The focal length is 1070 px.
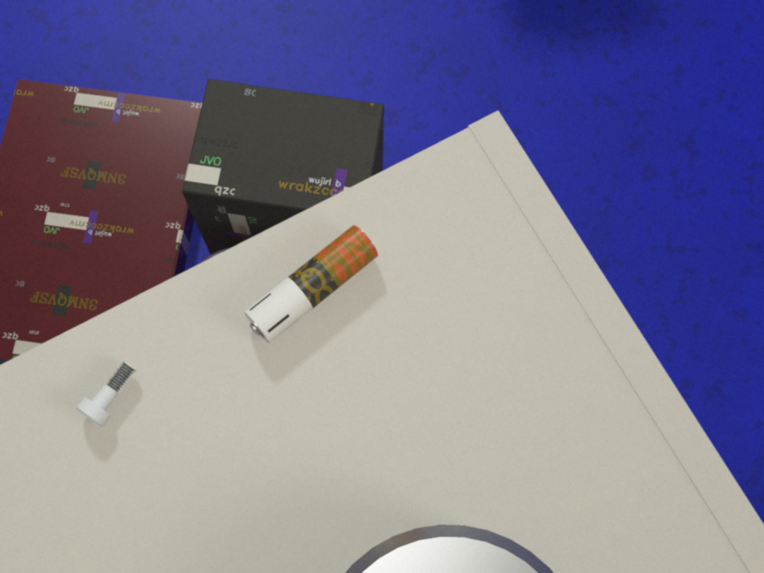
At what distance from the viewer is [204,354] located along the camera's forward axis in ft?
1.236

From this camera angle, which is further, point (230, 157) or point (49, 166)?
point (49, 166)

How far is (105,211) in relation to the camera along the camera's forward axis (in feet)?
2.295

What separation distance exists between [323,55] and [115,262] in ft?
0.695

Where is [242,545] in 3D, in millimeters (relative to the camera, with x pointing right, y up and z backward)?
(-47, -87, -357)

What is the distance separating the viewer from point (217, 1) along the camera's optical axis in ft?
2.546

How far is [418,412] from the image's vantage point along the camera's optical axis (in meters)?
0.371

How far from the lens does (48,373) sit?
37.4 centimetres

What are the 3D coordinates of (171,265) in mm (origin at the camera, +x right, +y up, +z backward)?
(-136, 13, -689)

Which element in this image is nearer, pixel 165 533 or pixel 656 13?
pixel 165 533

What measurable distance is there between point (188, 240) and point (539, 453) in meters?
0.404

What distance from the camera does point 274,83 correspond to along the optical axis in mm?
757

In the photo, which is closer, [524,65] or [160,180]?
[160,180]

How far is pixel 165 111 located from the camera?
721mm

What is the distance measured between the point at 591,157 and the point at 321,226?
39.5 centimetres

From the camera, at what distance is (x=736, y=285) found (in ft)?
2.348
